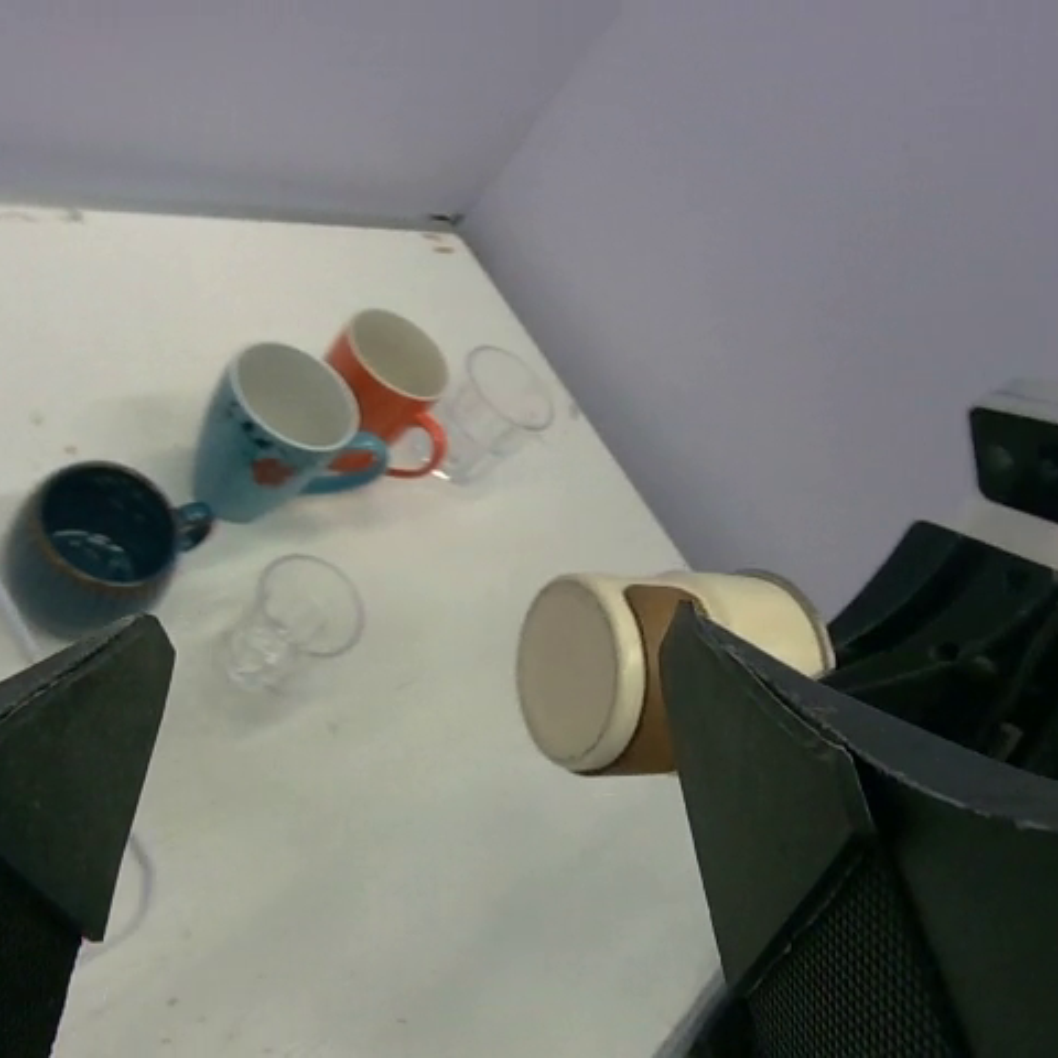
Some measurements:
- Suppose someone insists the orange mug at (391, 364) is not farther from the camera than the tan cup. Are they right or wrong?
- Wrong
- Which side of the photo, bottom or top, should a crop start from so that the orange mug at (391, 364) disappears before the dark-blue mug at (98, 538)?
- Top
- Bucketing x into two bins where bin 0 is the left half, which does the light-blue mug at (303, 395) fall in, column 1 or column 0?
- Column 0
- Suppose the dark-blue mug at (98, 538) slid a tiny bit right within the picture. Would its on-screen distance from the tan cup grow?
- No
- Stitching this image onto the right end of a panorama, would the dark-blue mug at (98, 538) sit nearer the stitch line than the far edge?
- Yes
